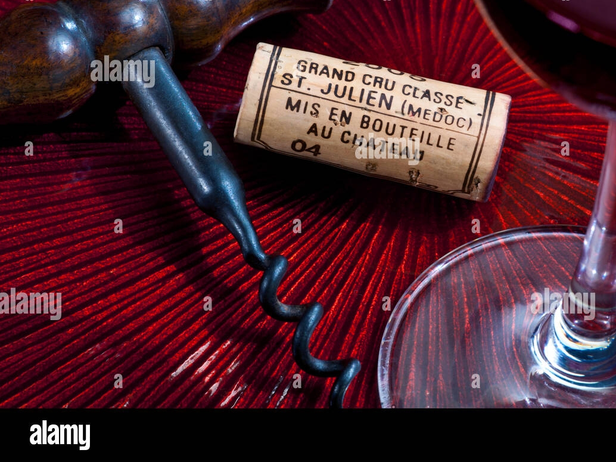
Does the spot at <464, 101> lie farther from the camera than the glass stem located at <609, 236>? Write 1 for yes and 0 for no.
1
Quick one: depth of the wine cork located at <373, 120> in cm?
About 22.0 cm from the camera.
Could you check if the spot at <155, 180> is closer to the camera than 13 cm? Write 1 for yes and 0 for no.
0
From where this photo was taken, how far away is the metal corkscrew spiral located at <229, 205> in cm?
It's 20.9 cm away.
Give me the depth of the spot at <77, 221>. Measure in cm.
Roughly 22.5 cm.
Quick one: depth of the spot at <389, 288> in cm?
22.0 cm, roughly.
